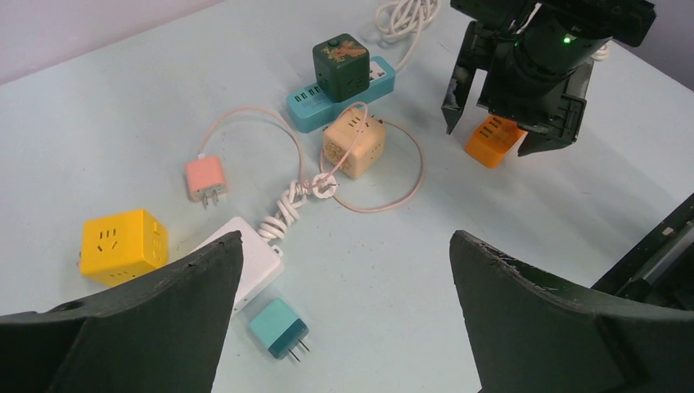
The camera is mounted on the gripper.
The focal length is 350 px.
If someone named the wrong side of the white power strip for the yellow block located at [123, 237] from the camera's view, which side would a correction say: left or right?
left
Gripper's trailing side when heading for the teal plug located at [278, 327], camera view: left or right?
right
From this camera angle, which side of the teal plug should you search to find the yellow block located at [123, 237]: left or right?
left
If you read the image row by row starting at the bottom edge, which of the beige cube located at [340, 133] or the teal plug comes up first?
the teal plug
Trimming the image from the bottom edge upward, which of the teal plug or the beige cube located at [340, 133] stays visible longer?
the beige cube
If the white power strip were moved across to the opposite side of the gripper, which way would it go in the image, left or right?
right
